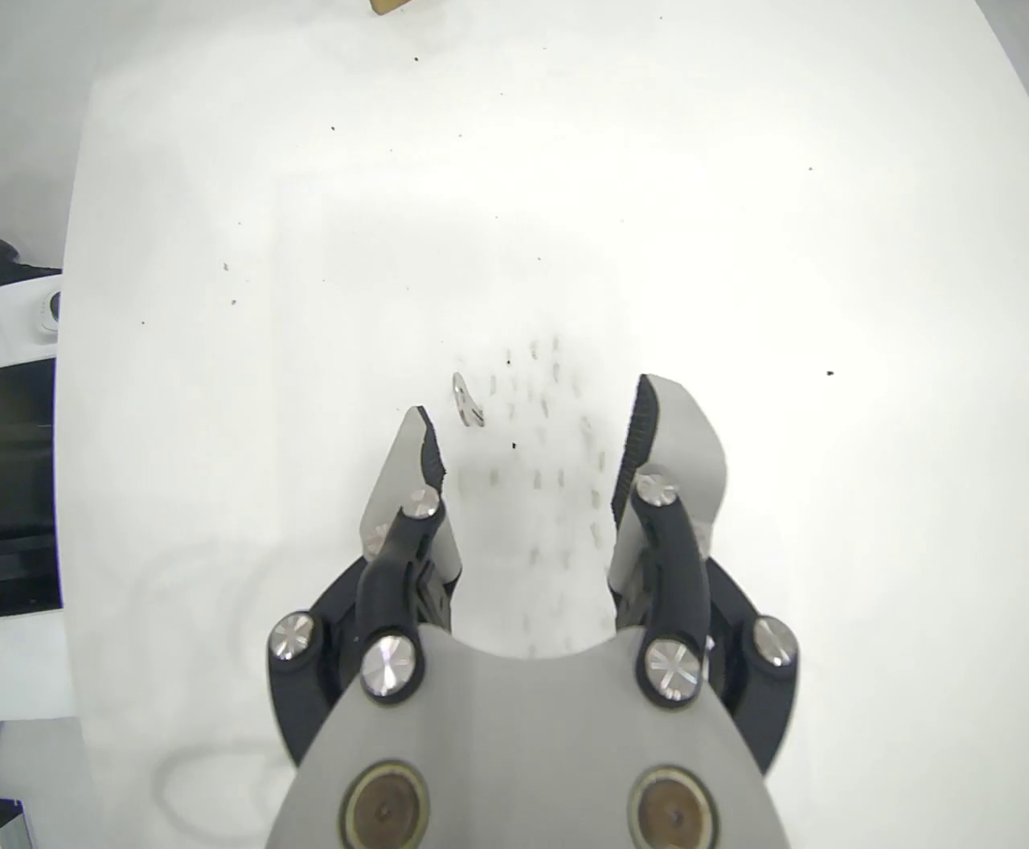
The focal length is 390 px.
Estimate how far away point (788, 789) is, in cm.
14.2
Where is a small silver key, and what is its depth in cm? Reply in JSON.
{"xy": [465, 400], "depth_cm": 15.8}
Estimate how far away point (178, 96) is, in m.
0.18
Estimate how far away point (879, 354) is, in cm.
17.4
